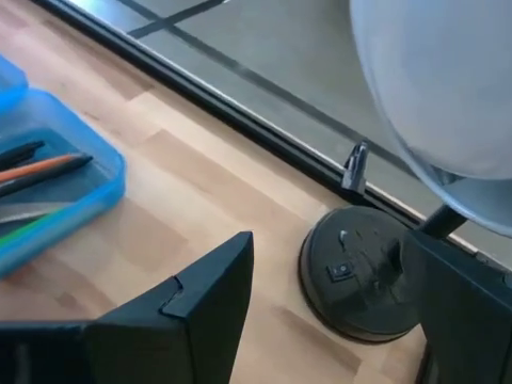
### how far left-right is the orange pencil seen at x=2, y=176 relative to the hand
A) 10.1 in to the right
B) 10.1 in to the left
B

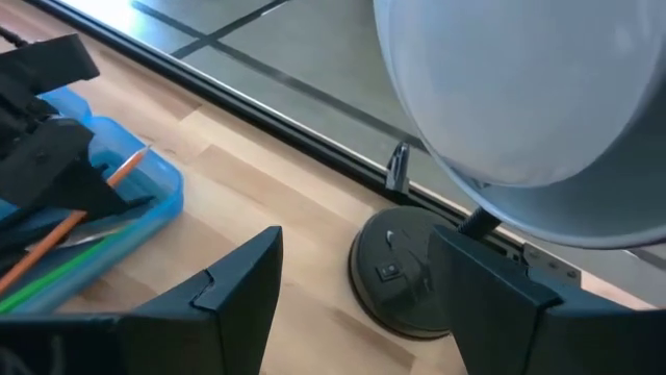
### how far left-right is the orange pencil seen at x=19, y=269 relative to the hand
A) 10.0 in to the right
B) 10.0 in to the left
B

